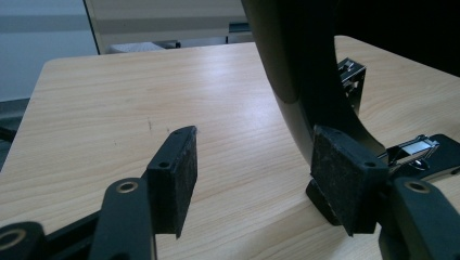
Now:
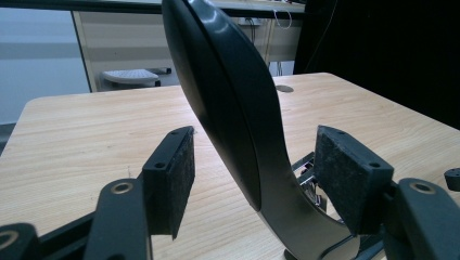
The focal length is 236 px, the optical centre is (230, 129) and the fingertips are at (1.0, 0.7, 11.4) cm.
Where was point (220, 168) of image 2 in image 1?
[239, 119]
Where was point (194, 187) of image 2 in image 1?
[214, 135]
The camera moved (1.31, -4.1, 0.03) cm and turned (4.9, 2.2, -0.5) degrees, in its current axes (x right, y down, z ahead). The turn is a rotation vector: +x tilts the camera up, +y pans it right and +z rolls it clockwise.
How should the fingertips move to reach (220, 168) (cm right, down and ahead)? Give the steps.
Same point in image 1: (239, 119)
Lens distortion: small
Without the rotation = (239, 119) rotated by (-4.9, -2.2, 0.5) degrees = (230, 139)
Disparity in y = 139 - 168 = -29 px
Pixels from centre = 139 - 129 = 10 px
Depth = (focal length × move down - pixels from centre × move ahead) / disparity = (236 × (-4.1) - 10 × 0.03) / (-29) = (-967.6 - 0.3) / (-29) = -967.9 / (-29) = 33.4 cm
Right of the camera = (x - centre x) × depth / focal length = (220 - 230) × 33.4 / 236 = -1.4 cm
Down from the camera = (y - centre y) × depth / focal length = (168 - 129) × 33.4 / 236 = 5.5 cm
Offset = (right, down, depth) - fingertips = (-1.4, 5.5, 33.4) - (1.0, 0.7, 11.4) = (-2.4, 4.8, 22.0) cm
Is that point where the fingertips would close? no
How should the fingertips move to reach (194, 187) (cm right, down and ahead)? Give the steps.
Same point in image 1: (214, 135)
Lens distortion: small
Without the rotation = (214, 135) rotated by (-4.9, -2.2, 0.5) degrees = (205, 155)
Disparity in y = 155 - 187 = -32 px
Pixels from centre = 155 - 129 = 26 px
Depth = (focal length × move down - pixels from centre × move ahead) / disparity = (236 × (-4.1) - 26 × 0.03) / (-32) = (-967.6 - 0.78) / (-32) = -968.38 / (-32) = 30.3 cm
Right of the camera = (x - centre x) × depth / focal length = (194 - 230) × 30.3 / 236 = -4.6 cm
Down from the camera = (y - centre y) × depth / focal length = (187 - 129) × 30.3 / 236 = 7.4 cm
Offset = (right, down, depth) - fingertips = (-4.6, 7.4, 30.3) - (1.0, 0.7, 11.4) = (-5.6, 6.7, 18.9) cm
Is that point where the fingertips would close? no
